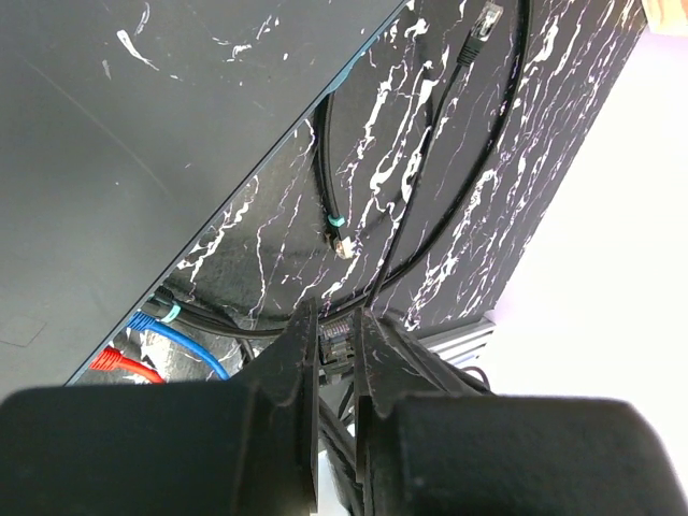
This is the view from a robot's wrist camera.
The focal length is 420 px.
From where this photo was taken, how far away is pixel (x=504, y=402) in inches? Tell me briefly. About 1.3 inches.
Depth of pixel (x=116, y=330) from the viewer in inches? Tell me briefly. It's 7.5 inches away.
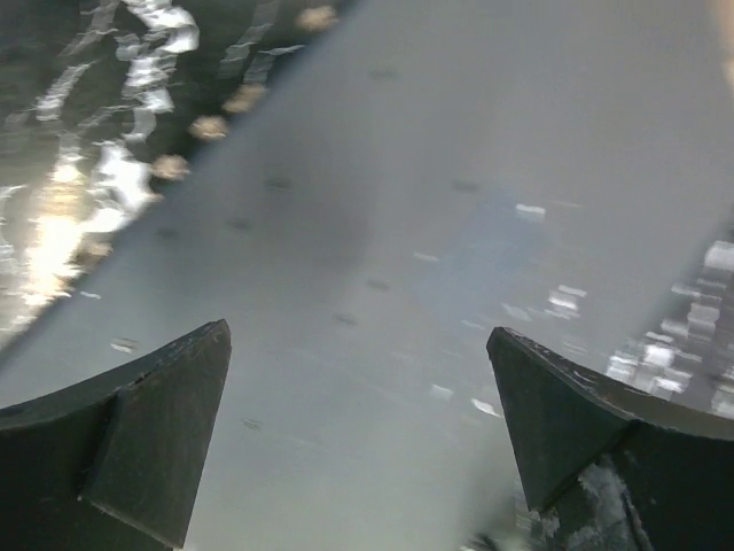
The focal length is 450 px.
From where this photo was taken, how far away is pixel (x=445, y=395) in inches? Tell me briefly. About 10.1 inches.
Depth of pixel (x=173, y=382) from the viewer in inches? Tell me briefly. It's 4.1 inches away.
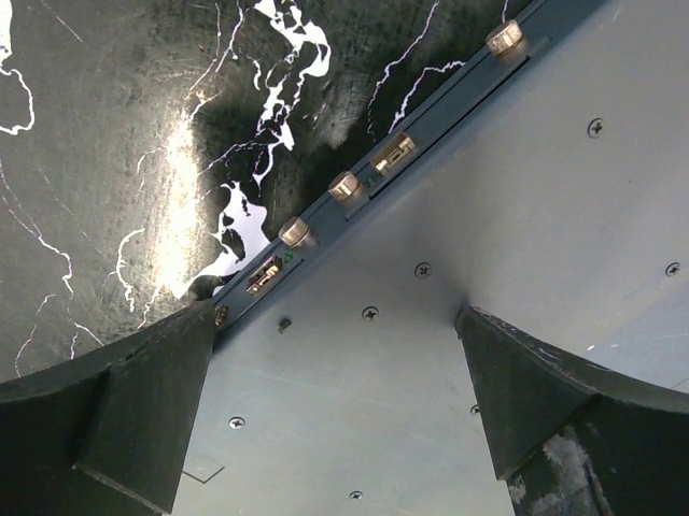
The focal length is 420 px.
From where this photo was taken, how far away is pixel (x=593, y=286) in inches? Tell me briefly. About 6.0 inches.
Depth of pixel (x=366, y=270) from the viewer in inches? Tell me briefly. It's 5.4 inches away.
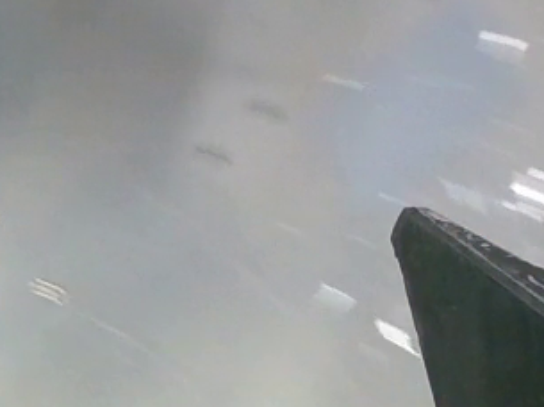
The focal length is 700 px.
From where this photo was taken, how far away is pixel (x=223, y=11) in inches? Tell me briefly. About 8.5 inches.
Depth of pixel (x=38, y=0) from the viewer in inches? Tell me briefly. It's 7.4 inches away.
